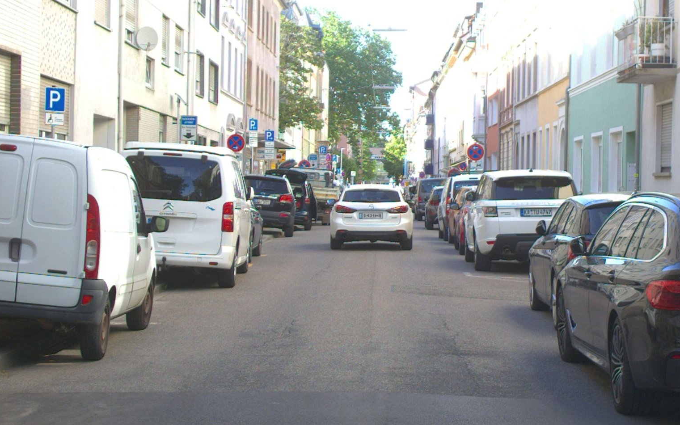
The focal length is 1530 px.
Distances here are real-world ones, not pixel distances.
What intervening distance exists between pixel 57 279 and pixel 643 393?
4.91 metres

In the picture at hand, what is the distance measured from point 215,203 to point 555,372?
30.6 feet

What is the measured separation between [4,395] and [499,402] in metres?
3.52

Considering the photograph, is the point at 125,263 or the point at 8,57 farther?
the point at 8,57

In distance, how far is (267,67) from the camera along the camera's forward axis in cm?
7286

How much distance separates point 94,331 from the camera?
42.0ft

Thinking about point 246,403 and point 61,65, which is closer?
point 246,403

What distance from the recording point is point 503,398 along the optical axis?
11.0 meters

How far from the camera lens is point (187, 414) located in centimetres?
998

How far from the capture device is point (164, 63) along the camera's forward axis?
138 feet

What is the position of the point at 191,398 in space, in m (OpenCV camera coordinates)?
(-1.02, 1.28, 10.58)

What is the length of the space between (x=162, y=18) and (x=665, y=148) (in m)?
14.9

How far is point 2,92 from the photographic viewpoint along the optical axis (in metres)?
23.9

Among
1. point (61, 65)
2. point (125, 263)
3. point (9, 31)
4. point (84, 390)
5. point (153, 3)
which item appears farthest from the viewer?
point (153, 3)

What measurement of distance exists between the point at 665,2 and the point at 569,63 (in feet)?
59.6

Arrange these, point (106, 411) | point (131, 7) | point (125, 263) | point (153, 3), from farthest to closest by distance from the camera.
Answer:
point (153, 3)
point (131, 7)
point (125, 263)
point (106, 411)

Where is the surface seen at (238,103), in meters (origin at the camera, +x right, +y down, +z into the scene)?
(-4.02, -4.28, 60.90)

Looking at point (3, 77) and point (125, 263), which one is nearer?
point (125, 263)

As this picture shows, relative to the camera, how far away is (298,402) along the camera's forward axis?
10.4 m

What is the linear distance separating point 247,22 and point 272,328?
1876 inches

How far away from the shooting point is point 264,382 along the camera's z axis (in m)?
11.4

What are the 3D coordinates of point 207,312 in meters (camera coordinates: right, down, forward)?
(-1.50, 1.12, 17.37)

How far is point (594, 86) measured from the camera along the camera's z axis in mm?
44263
